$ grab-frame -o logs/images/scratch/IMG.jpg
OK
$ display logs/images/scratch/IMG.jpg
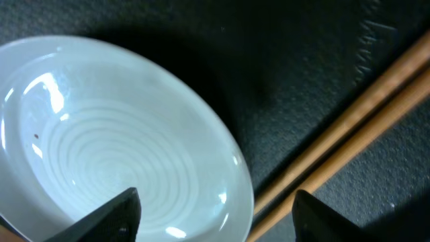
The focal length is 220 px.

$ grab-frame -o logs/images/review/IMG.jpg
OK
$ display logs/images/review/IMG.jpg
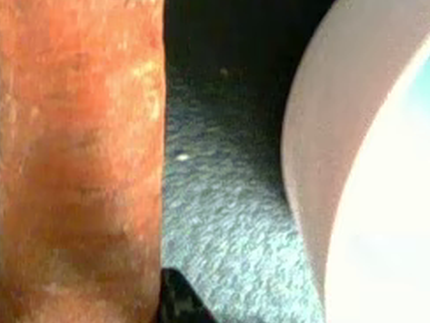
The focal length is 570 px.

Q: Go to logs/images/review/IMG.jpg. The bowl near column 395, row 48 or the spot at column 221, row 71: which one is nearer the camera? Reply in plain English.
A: Pretty sure it's the bowl near column 395, row 48.
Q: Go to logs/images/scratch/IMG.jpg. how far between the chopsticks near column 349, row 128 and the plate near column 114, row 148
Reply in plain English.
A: About 0.144 m apart.
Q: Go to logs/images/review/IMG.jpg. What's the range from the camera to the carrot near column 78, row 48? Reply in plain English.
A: It's 0.074 m away.
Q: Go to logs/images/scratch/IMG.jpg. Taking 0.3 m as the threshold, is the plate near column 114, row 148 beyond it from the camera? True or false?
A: false
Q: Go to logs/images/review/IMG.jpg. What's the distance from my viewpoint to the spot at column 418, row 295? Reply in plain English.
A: About 0.160 m from the camera.
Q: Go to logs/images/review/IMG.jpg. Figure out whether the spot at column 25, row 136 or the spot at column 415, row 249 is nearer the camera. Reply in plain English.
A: the spot at column 25, row 136
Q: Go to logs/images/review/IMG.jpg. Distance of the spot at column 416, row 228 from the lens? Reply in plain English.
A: 0.158 m.
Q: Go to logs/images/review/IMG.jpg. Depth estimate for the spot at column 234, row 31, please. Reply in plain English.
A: Roughly 0.124 m.
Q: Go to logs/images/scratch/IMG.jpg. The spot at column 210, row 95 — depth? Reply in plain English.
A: The camera is 0.122 m from the spot at column 210, row 95.
